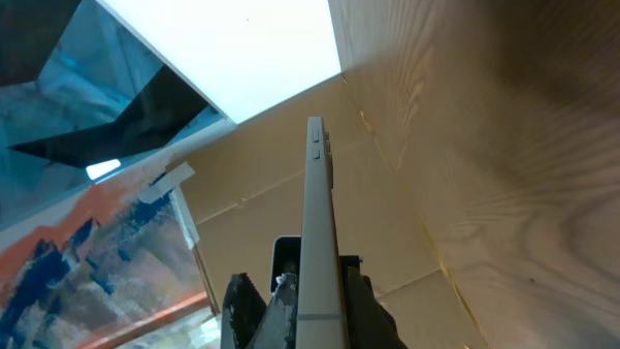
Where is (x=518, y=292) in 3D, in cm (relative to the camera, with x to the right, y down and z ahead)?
(25.3, 14.3, 40.0)

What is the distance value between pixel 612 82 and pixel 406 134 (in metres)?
0.427

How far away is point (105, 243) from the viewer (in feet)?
3.368

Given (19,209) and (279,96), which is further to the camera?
(19,209)

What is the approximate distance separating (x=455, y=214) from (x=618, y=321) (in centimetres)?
28.0

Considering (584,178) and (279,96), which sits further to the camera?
(279,96)

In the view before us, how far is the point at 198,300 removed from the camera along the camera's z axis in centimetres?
93.4

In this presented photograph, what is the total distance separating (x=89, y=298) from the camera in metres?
1.008

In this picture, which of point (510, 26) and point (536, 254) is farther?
point (536, 254)

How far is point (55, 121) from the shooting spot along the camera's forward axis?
79.8cm

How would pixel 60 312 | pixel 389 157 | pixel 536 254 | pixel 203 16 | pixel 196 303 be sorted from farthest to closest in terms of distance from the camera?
pixel 60 312, pixel 196 303, pixel 389 157, pixel 203 16, pixel 536 254

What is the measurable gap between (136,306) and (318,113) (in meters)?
0.775

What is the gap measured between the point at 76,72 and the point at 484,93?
2.519 ft

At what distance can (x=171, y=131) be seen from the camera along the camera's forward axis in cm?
101.4

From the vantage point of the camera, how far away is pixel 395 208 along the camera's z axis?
869mm

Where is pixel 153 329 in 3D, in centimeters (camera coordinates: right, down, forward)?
(-45.1, 44.7, 95.4)

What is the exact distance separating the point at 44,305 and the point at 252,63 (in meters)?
0.988

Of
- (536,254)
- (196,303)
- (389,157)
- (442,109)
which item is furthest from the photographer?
(196,303)

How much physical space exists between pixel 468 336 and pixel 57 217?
1250 mm

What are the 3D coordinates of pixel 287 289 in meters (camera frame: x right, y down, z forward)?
(-0.005, 0.027, 0.079)

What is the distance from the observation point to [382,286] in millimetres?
821

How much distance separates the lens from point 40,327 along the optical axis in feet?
3.355

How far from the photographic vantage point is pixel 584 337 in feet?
0.964
